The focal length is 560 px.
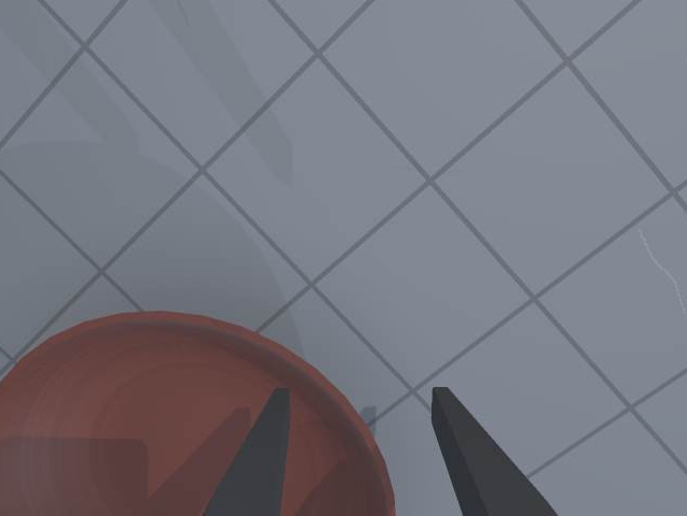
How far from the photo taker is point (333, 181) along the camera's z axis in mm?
195

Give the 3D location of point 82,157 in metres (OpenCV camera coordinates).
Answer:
(-0.094, -0.036, 0.199)

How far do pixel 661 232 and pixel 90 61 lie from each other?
203mm

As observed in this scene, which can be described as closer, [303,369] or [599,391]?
[303,369]

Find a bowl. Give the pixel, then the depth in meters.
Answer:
[164, 424], 0.221 meters

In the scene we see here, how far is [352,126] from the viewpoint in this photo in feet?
0.624

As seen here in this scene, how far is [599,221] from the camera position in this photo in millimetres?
193

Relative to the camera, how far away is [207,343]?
0.200 metres

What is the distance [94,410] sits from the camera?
0.218m

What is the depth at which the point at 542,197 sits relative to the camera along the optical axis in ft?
0.631

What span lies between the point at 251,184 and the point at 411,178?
56 mm

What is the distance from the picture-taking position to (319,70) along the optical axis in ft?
0.611

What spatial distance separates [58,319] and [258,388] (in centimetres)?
8.3

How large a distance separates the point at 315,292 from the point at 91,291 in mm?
86

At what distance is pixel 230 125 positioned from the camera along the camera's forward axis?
0.193 m

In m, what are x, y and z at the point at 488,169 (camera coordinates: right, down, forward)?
(0.049, -0.030, 0.191)
